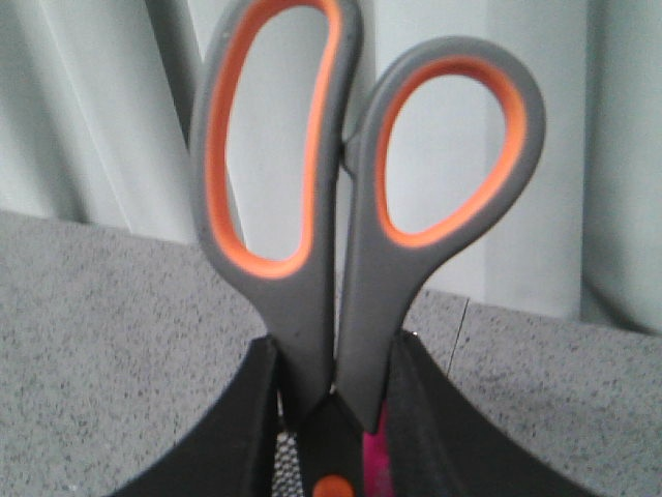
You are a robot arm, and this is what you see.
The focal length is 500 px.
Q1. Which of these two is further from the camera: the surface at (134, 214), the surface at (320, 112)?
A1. surface at (134, 214)

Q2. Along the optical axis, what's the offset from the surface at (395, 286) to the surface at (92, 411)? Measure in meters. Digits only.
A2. 0.157

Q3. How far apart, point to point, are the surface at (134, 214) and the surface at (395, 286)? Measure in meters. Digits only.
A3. 0.352

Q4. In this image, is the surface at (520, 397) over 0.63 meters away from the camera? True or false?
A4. False.

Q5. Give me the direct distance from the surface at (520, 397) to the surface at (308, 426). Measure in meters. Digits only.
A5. 0.196

